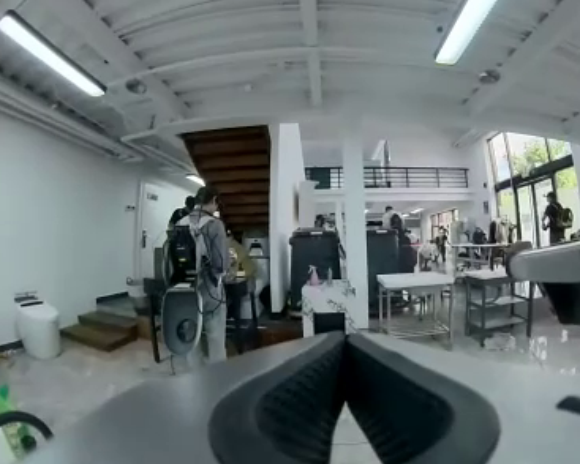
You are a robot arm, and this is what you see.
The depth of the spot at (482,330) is 1.89 m.
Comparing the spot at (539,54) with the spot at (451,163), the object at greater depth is the spot at (451,163).
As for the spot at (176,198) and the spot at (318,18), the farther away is the spot at (176,198).
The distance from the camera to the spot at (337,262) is 2.73 m.
